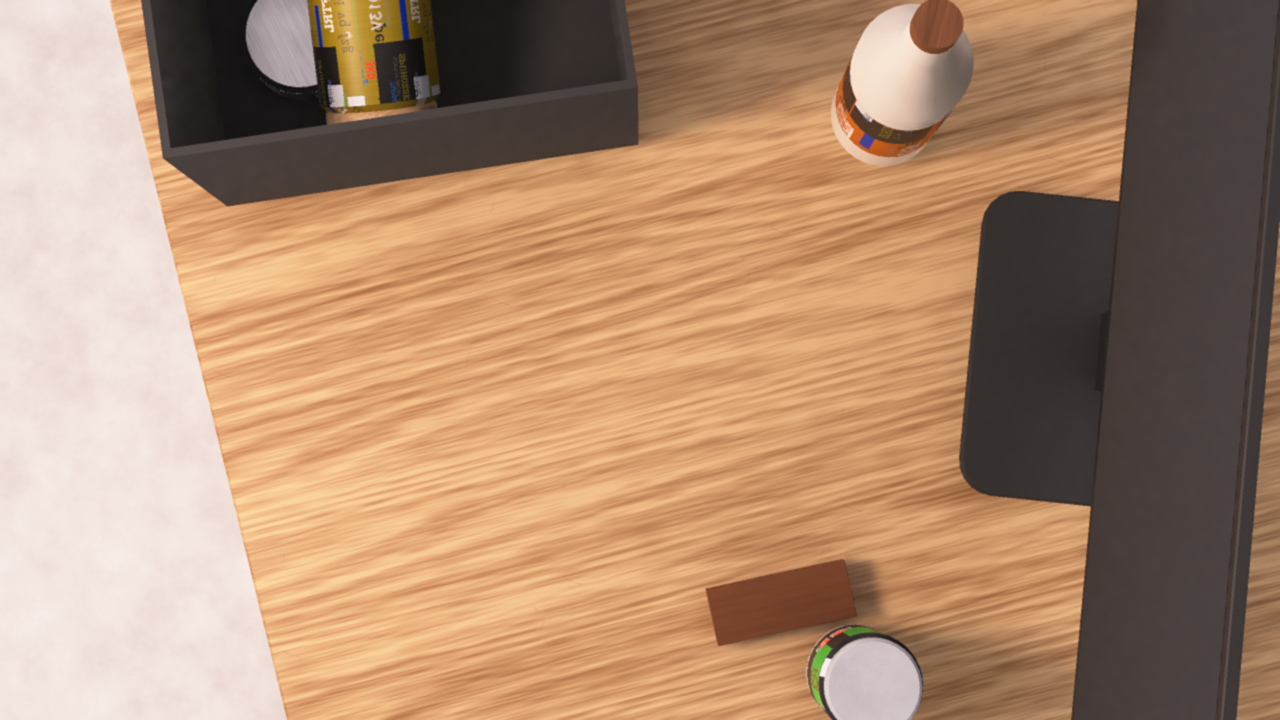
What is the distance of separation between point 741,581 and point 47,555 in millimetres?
1085

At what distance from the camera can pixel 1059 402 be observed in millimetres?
1603

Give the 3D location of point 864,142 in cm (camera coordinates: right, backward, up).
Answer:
(15.6, -155.8, 15.1)

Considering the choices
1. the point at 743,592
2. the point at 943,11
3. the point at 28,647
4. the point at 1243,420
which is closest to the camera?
the point at 1243,420

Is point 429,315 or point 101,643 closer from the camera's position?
point 429,315

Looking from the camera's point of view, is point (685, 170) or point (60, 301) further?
point (60, 301)

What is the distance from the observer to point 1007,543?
1.606 m

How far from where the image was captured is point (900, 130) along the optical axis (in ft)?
4.845

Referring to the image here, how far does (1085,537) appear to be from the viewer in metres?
1.606

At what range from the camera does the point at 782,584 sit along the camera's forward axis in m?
1.581

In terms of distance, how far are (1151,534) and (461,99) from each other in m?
0.597

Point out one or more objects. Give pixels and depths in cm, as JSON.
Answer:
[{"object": "monitor", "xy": [1145, 361], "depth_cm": 140.0}, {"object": "bottle", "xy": [902, 82], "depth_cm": 140.6}]

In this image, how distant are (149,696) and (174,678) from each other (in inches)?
1.28

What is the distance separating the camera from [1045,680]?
1.599 metres

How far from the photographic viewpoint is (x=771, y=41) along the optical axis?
1631mm

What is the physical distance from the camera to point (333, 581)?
1.604 meters

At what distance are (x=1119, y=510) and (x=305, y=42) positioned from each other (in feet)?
2.133

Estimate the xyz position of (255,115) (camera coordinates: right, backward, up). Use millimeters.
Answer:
(-278, -1624, 177)
